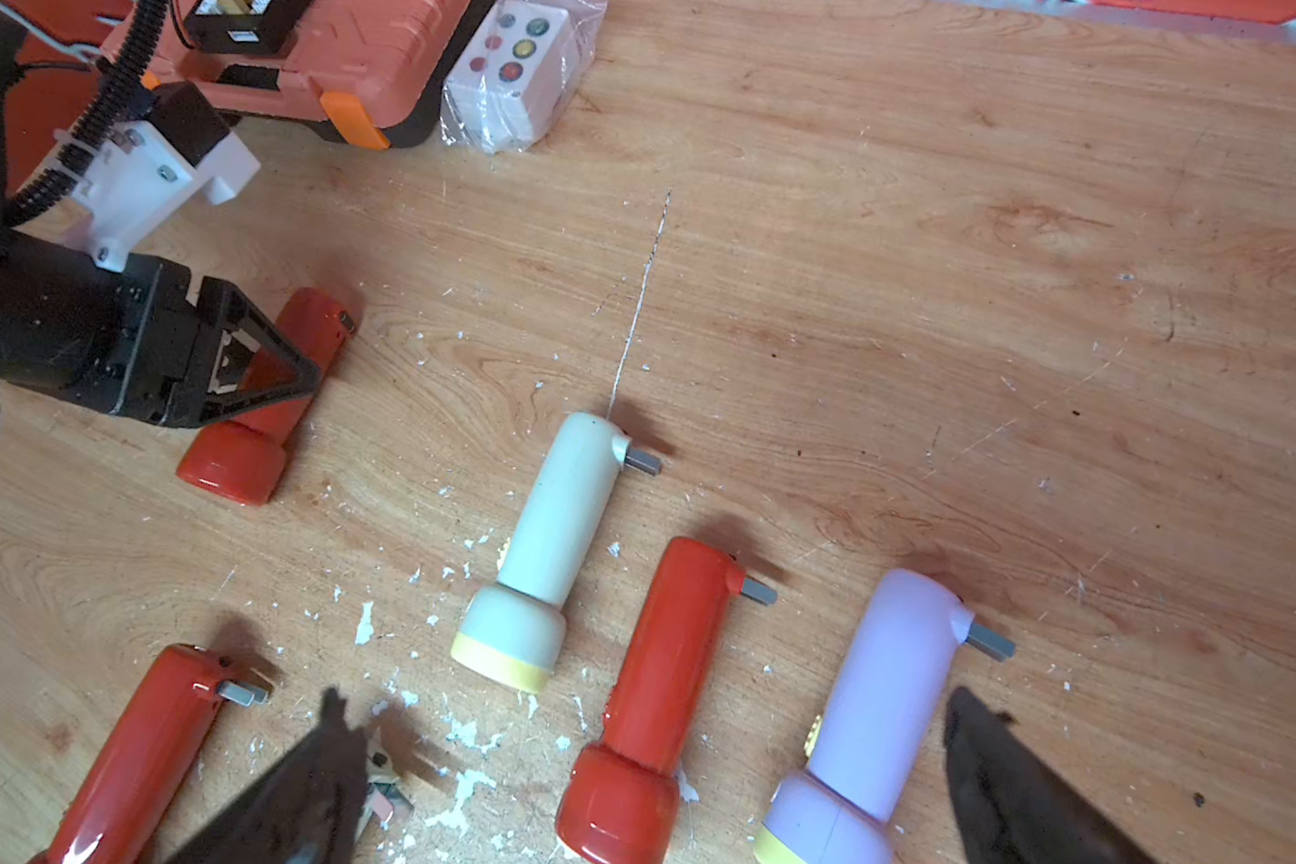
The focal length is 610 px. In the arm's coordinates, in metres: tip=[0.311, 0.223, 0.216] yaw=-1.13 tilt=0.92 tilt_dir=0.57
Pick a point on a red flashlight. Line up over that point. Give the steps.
Red flashlight: pixel (619, 804)
Where the gripper would land: (731, 725)
Offset right in the picture ≈ -0.043 m
Offset up in the picture ≈ -0.025 m
Picture right, in the arm's axes = (cos(yaw), sin(yaw)) = (cos(-1.13), sin(-1.13)) = (0.427, -0.904)
Picture up, in the arm's axes = (-sin(yaw), cos(yaw)) = (0.904, 0.427)
Move = offset right × picture right + offset up × picture up = -0.043 × (0.427, -0.904) + (-0.025) × (0.904, 0.427) = (-0.041, 0.028) m
New position = tip + move = (0.311, 0.223) + (-0.041, 0.028) = (0.270, 0.251) m
Length of the move = √((-0.041)² + 0.028²) = 0.050 m
Lined up before moving (within 0.02 m)? 0.050 ≥ 0.02, so no
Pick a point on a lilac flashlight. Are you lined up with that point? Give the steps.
Lilac flashlight: pixel (825, 853)
Where the gripper would land: (731, 725)
Offset right in the picture ≈ 0.033 m
Offset up in the picture ≈ -0.037 m
Picture right, in the arm's axes = (cos(yaw), sin(yaw)) = (cos(-1.13), sin(-1.13)) = (0.427, -0.904)
Picture up, in the arm's axes = (-sin(yaw), cos(yaw)) = (0.904, 0.427)
Move = offset right × picture right + offset up × picture up = 0.033 × (0.427, -0.904) + (-0.037) × (0.904, 0.427) = (-0.019, -0.046) m
New position = tip + move = (0.311, 0.223) + (-0.019, -0.046) = (0.292, 0.177) m
Length of the move = √((-0.019)² + (-0.046)²) = 0.050 m
Lined up (within 0.02 m)? 0.050 ≥ 0.02, so no
